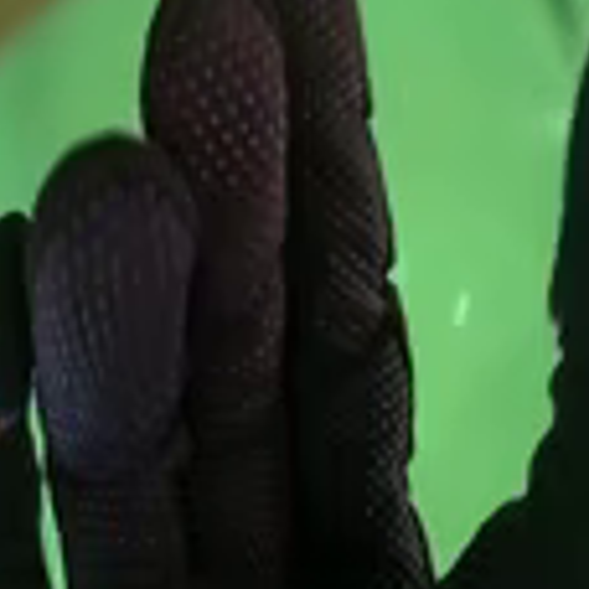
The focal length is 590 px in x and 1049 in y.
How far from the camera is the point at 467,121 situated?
47.62 inches

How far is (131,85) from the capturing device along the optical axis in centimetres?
115.3

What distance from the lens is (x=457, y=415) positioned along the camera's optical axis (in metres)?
1.277

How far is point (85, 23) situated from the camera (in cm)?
111.8

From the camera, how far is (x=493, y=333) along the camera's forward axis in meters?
1.266

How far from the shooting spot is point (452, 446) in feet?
4.215

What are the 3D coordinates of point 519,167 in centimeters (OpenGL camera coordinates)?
(43.8, 14.2, -123.5)

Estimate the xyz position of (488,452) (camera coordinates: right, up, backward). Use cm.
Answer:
(39.8, -18.6, -130.0)

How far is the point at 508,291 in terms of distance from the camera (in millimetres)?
1261

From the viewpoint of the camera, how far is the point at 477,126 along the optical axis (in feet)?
3.981

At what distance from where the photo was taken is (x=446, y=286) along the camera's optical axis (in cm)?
124.0

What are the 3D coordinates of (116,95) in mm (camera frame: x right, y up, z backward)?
(-365, 229, -1150)
